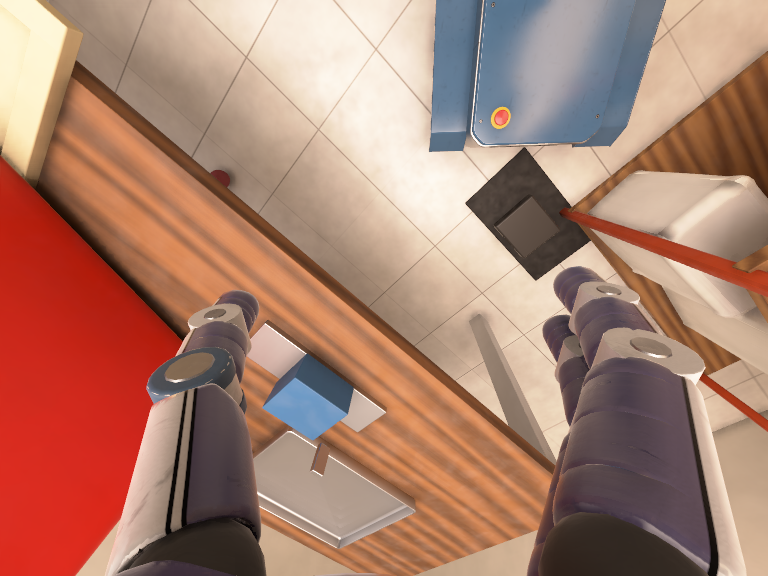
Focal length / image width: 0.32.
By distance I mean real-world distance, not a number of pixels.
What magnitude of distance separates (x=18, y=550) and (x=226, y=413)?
1.298ft

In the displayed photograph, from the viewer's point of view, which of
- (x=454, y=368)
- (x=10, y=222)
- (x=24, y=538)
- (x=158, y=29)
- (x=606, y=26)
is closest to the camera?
(x=24, y=538)

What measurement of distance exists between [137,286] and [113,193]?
0.139 meters

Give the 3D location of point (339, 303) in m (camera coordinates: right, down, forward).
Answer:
(-0.067, 0.023, 0.417)

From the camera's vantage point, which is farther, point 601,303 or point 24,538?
point 24,538

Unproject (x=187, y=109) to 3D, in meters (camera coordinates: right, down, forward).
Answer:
(-0.692, -0.629, 0.979)

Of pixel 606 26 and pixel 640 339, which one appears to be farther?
pixel 606 26

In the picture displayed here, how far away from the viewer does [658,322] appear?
1.113 meters

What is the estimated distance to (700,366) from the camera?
0.058 m

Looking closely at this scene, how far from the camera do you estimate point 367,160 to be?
100.7 centimetres

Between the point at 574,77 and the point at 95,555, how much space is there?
2.753 meters

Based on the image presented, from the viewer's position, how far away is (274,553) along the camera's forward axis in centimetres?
190.6

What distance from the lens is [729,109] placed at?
2.650 feet

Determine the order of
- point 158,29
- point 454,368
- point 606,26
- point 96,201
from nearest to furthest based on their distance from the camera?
point 96,201
point 606,26
point 158,29
point 454,368

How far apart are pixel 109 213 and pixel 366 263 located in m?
0.852

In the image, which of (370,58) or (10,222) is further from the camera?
(370,58)

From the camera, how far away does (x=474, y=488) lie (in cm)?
58.5

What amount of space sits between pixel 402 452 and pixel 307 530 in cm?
35.5

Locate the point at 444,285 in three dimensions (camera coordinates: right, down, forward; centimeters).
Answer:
(26.0, -1.1, 119.5)

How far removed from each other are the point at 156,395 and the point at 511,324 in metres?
1.349

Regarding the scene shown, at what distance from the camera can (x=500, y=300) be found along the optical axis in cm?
120.6

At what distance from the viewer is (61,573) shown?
0.263m

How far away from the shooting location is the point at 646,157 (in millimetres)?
874
